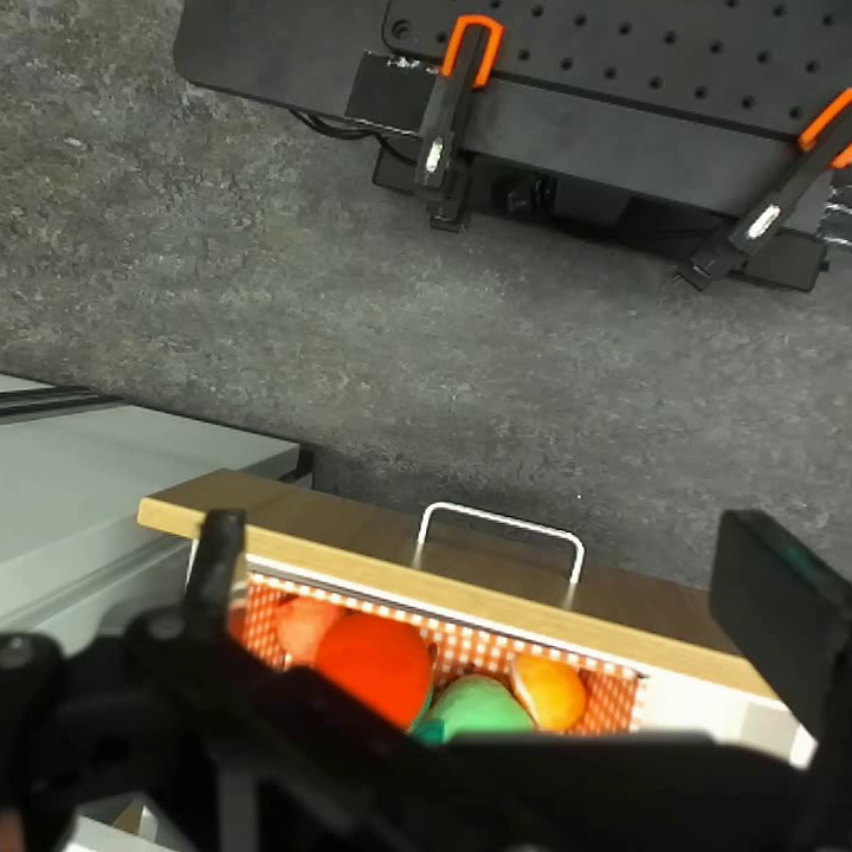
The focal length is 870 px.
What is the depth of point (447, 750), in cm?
9.2
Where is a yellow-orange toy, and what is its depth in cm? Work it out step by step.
Position in the image: (550, 691)
Edges: (514, 692), (587, 692)
Size in pixels = 587 - 514 = 73 px
Physical size ~ 4.8 cm
Depth = focal length * physical size / size in pixels = 870 * 4.8 / 73 = 57.2 cm
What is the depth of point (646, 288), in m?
1.27
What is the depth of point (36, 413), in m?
1.14
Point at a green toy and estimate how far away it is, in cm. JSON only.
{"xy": [478, 710], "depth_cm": 57.3}
